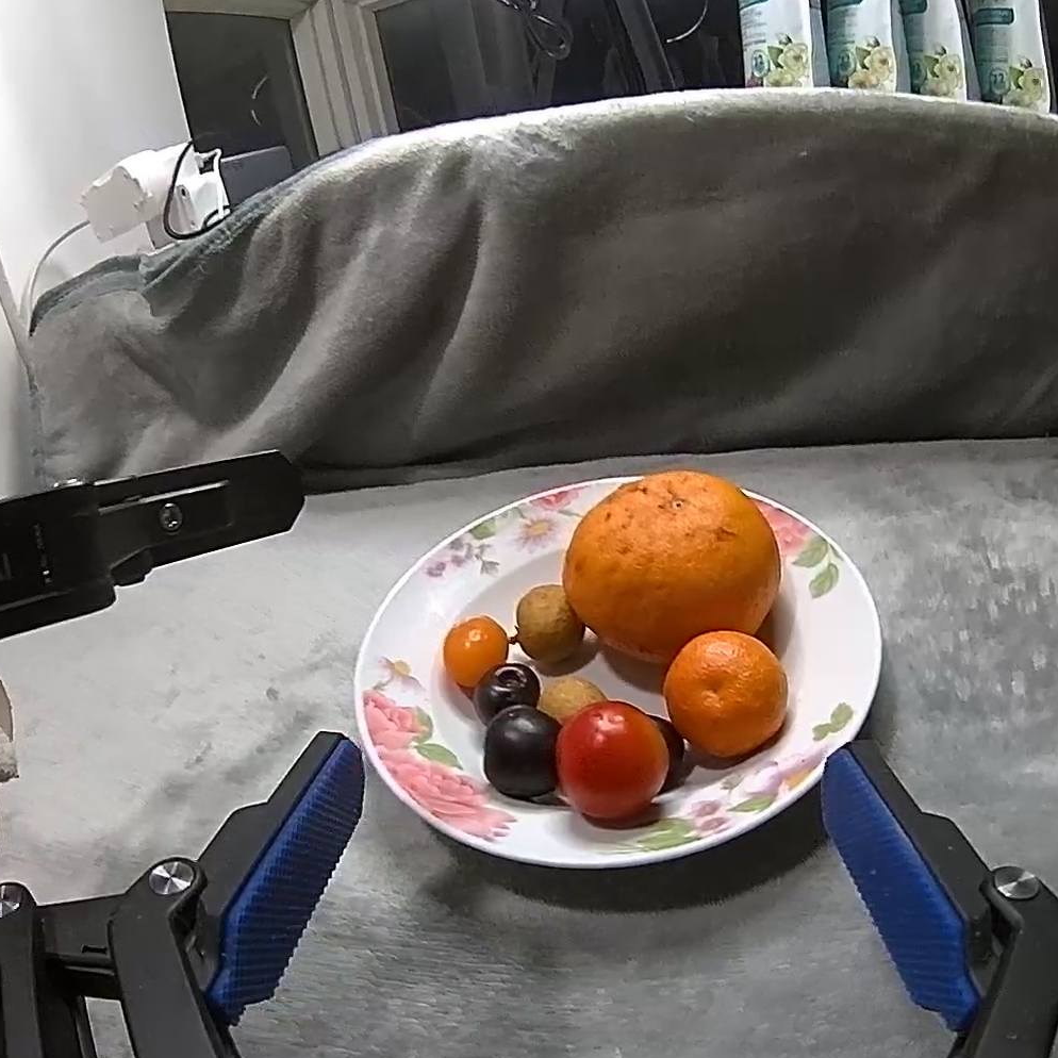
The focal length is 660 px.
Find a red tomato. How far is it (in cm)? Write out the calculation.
Position in the image: (614, 759)
Endpoints: (574, 808), (643, 712)
Span in pixels = √((643 − 574)² + (808 − 712)²) = 118 px
Physical span ≈ 3.1 cm
Depth = focal length × physical span ÷ span in pixels = 660 × 3.1 ÷ 118 = 17.3 cm
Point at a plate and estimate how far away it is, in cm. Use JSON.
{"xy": [419, 730], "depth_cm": 20.6}
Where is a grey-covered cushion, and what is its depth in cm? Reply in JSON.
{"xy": [721, 268], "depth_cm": 29.2}
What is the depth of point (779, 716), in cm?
18.1
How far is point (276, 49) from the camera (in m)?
0.714
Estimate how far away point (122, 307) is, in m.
0.331
